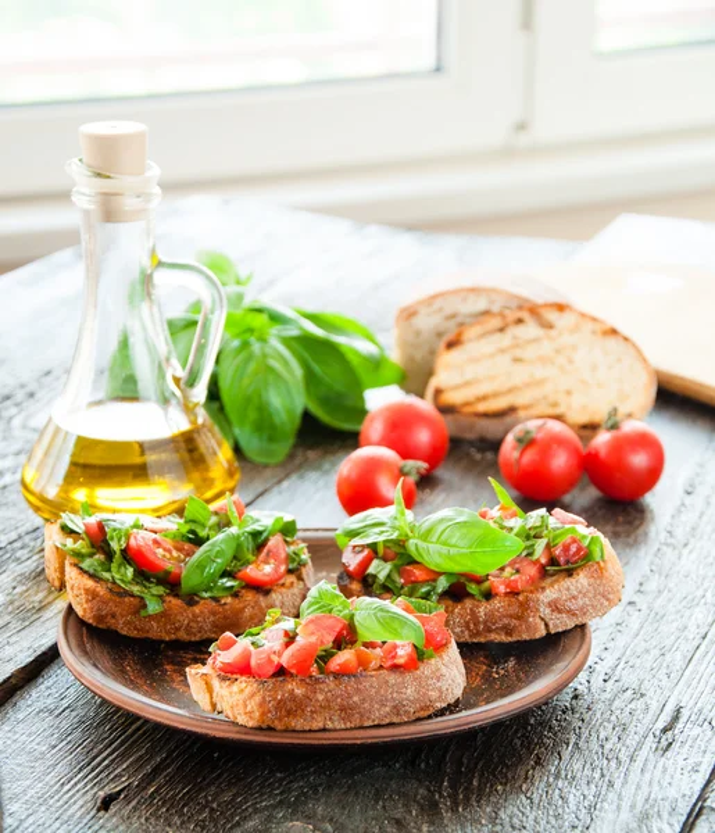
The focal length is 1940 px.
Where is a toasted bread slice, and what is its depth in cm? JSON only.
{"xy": [532, 606], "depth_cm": 81.3}
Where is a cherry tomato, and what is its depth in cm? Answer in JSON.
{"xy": [408, 431], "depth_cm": 104.0}
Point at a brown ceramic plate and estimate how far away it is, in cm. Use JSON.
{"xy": [175, 705], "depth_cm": 77.5}
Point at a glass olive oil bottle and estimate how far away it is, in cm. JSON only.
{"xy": [131, 356], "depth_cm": 91.1}
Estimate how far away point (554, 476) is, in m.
1.006
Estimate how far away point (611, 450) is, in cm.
100.8
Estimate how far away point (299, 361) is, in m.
1.097
